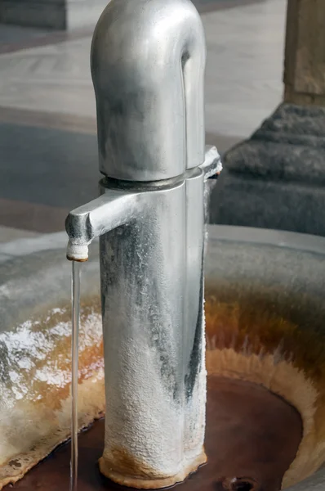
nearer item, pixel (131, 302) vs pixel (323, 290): pixel (131, 302)
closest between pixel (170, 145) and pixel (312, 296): pixel (170, 145)
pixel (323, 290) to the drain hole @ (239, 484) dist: 1.0 ft
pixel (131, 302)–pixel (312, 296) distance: 1.1 ft
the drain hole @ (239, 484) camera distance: 5.3 ft
